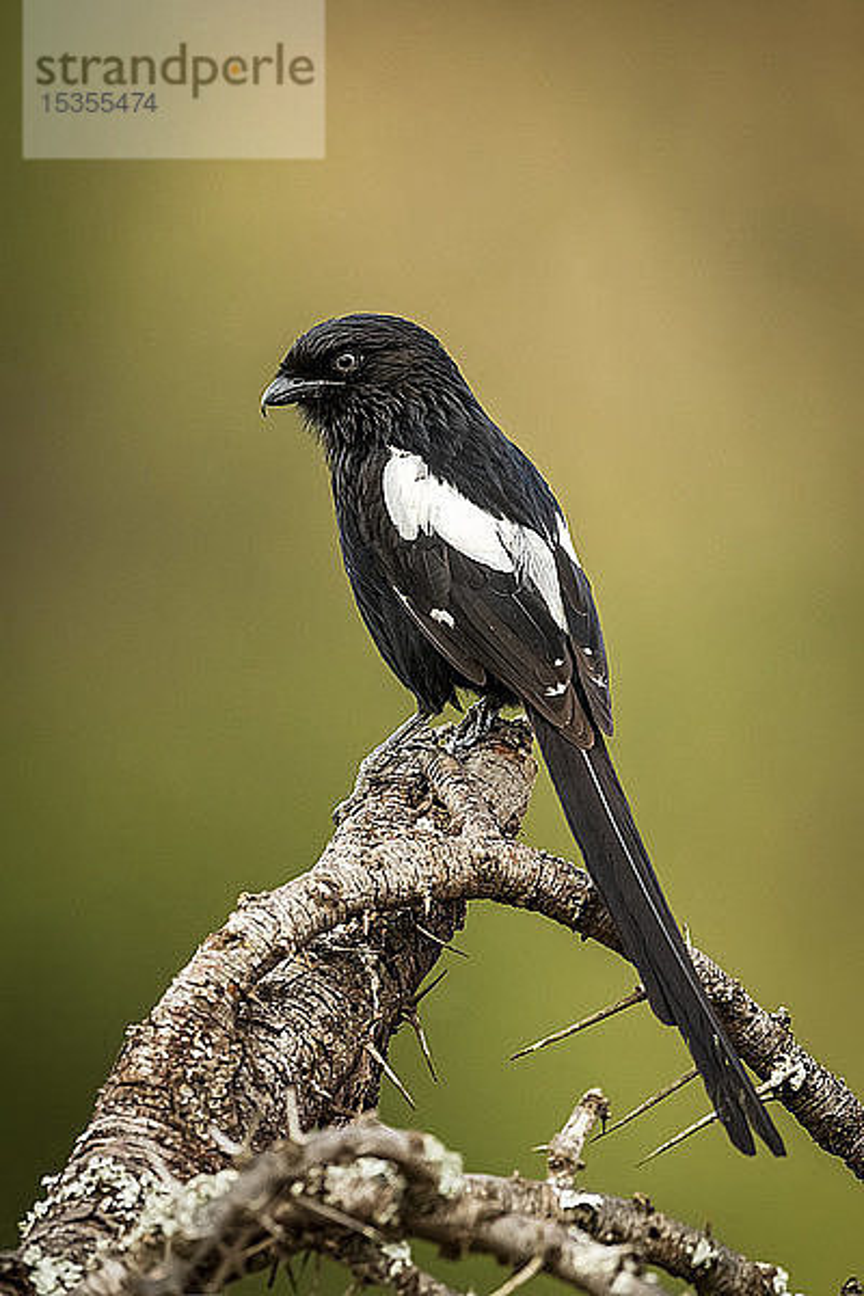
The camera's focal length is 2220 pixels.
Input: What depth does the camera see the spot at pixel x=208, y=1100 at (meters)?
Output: 0.504 m
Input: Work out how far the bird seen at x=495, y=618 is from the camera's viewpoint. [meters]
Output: 0.736 m
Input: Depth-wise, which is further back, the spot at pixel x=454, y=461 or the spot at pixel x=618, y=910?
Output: the spot at pixel x=454, y=461
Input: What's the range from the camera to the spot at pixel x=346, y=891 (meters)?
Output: 0.540 m
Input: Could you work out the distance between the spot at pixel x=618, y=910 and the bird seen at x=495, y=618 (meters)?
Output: 0.165 m
